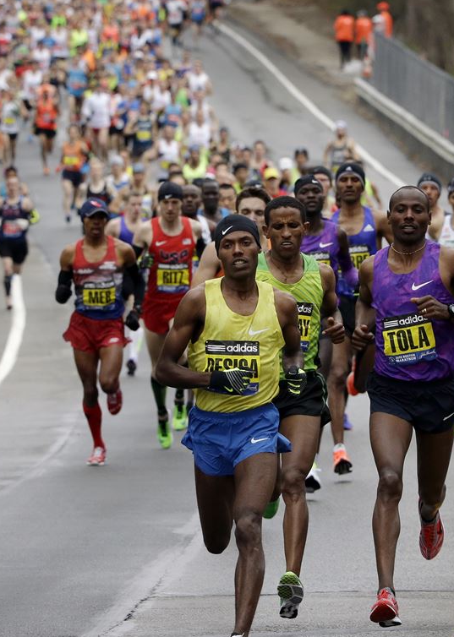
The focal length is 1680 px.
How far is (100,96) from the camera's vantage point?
3645cm

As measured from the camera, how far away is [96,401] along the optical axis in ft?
45.3

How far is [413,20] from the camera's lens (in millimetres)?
53822

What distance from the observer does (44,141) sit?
121 feet

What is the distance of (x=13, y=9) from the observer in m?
51.8

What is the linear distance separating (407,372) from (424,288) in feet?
1.44

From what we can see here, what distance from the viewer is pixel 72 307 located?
2415 cm

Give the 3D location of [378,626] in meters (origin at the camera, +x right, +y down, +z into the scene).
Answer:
(0.74, 1.50, 8.21)

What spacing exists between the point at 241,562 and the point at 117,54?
3864 centimetres

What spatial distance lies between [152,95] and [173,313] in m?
23.4

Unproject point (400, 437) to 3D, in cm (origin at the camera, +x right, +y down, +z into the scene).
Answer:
(88, 60, 854)

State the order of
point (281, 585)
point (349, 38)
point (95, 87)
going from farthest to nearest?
1. point (349, 38)
2. point (95, 87)
3. point (281, 585)

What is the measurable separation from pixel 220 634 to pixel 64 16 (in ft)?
140

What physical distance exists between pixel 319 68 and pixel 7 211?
26.5 metres

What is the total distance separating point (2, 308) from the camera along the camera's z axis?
24480mm

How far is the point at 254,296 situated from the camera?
8.12m

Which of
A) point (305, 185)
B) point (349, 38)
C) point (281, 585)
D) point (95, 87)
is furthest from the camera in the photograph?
point (349, 38)

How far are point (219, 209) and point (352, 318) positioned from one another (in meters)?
4.55

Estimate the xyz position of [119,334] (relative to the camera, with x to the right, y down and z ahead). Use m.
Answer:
(-0.87, 0.13, 13.60)

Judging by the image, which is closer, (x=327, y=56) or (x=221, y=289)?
(x=221, y=289)

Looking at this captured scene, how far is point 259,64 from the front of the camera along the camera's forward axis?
165 ft

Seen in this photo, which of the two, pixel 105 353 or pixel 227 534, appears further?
pixel 105 353

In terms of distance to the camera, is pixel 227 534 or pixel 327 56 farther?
pixel 327 56
